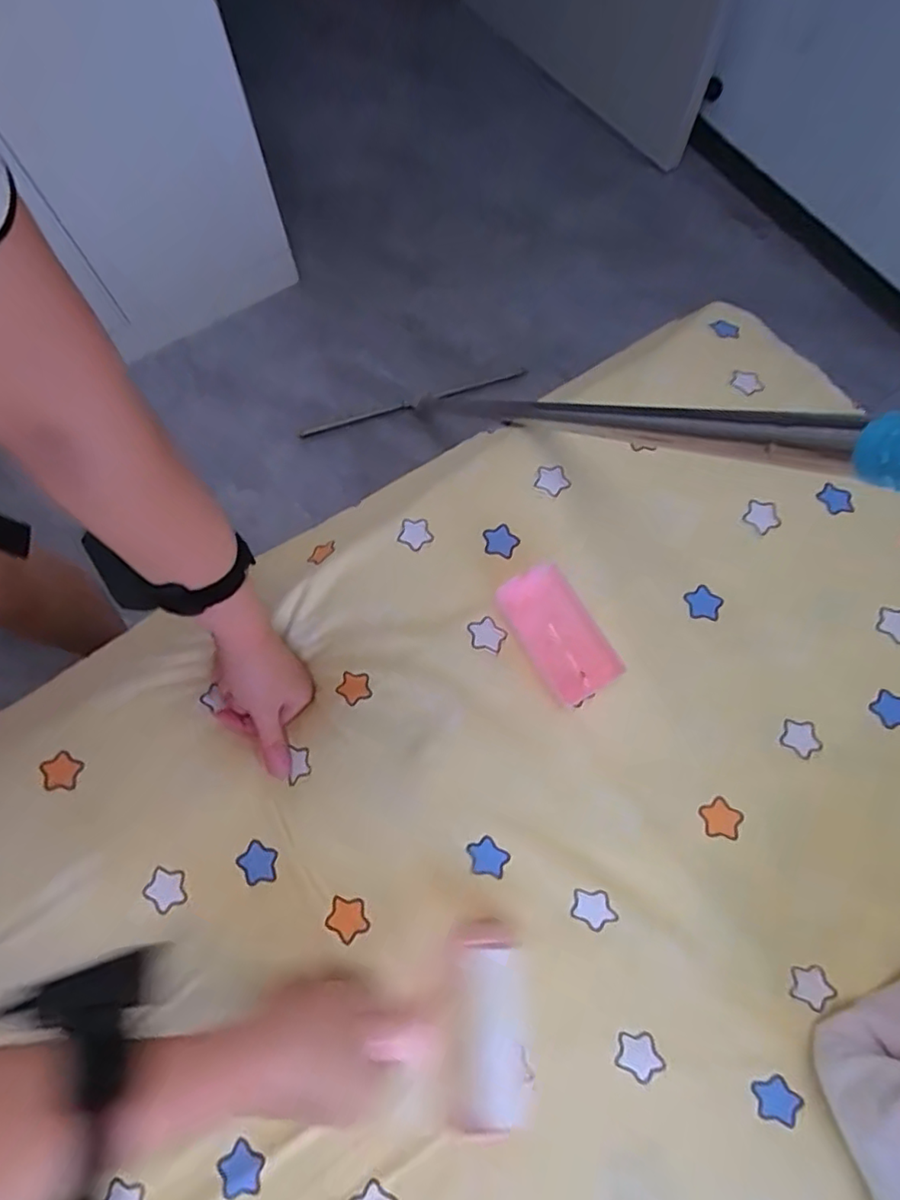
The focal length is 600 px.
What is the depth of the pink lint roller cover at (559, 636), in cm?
48.3
